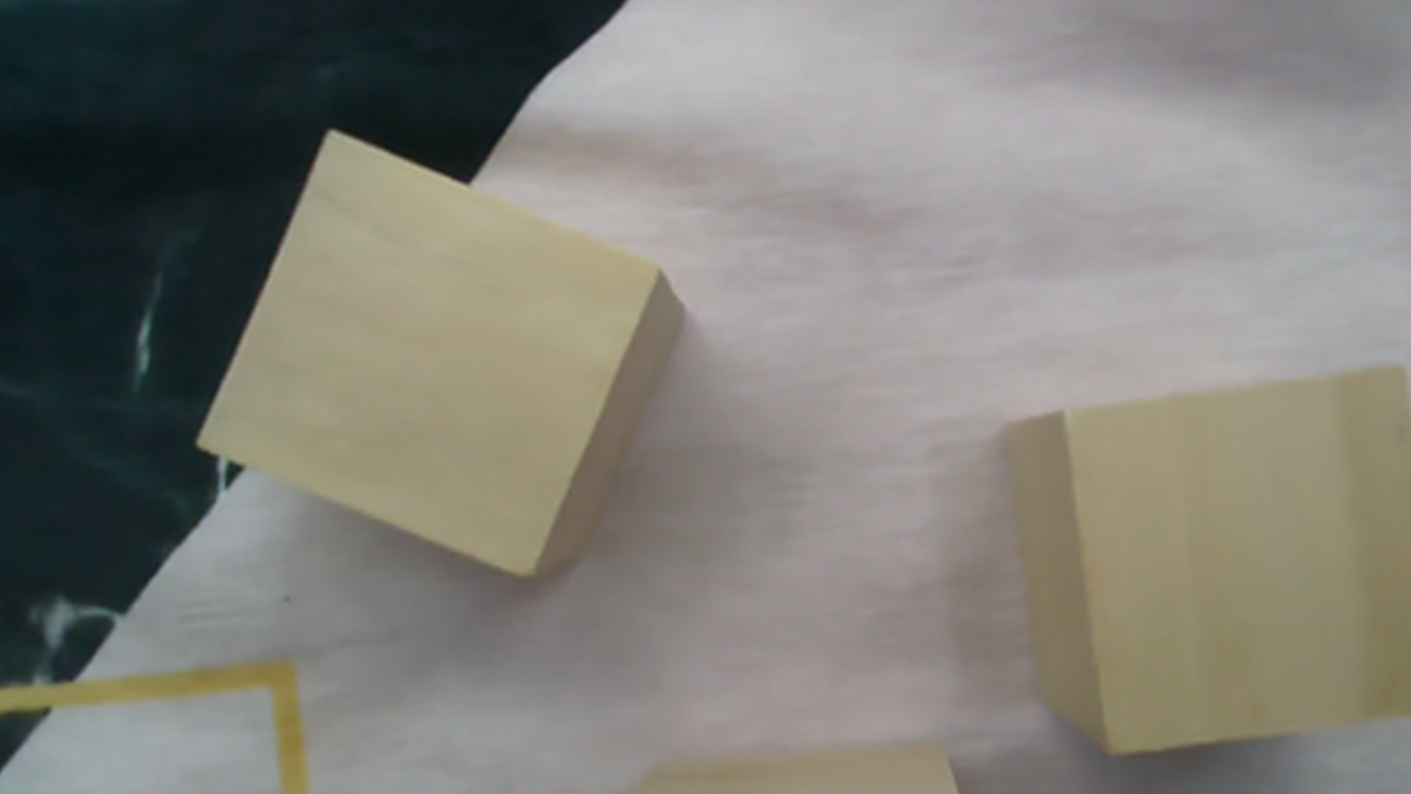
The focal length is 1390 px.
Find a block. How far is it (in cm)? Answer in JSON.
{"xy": [455, 344], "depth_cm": 23.6}
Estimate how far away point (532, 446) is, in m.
0.237
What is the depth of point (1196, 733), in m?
0.239
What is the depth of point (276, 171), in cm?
29.2
